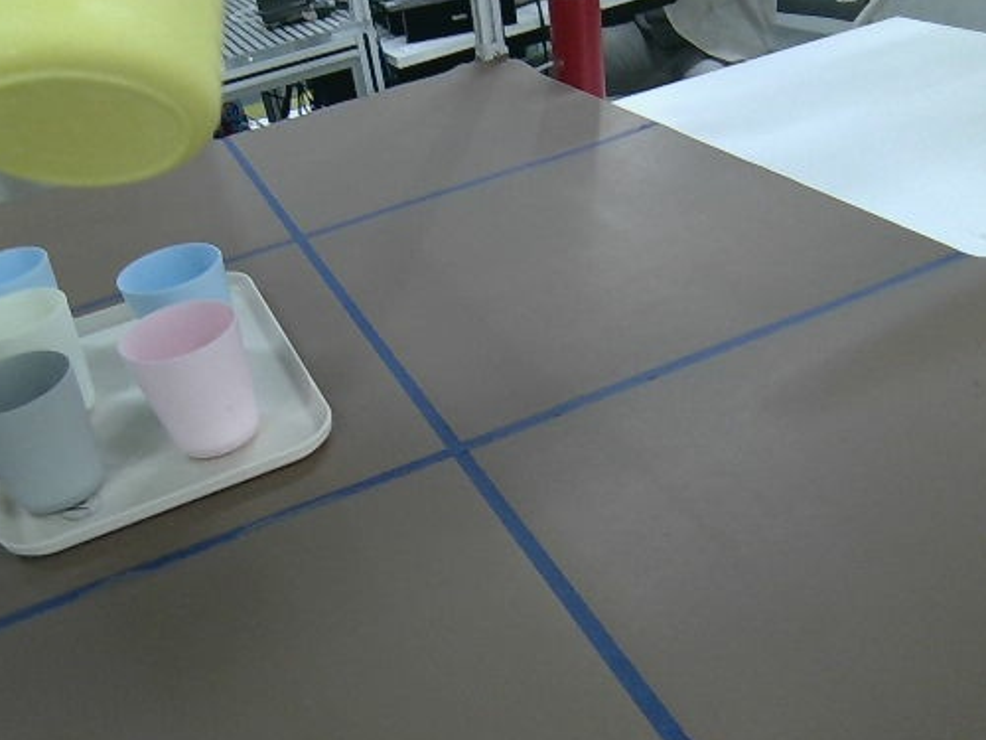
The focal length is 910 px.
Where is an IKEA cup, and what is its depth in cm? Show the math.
Location: (186, 271)
Opposite edges: (117, 286), (224, 269)
Size in the image = √((224 − 117)² + (286 − 269)²) = 108 px
True size ≈ 8.0 cm
Depth = focal length × true size ÷ size in the image = 910 × 8.0 ÷ 108 = 67.4 cm
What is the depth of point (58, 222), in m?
1.04
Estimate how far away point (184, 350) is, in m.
0.60
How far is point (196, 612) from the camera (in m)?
0.49
